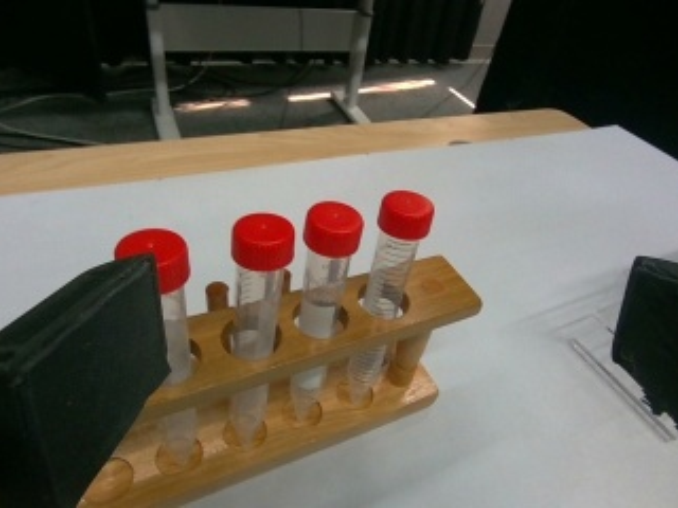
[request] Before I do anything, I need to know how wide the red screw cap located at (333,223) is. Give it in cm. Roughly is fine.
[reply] Probably around 2 cm.
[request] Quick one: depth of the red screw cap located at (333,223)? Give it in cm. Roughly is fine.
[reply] Close to 16 cm.
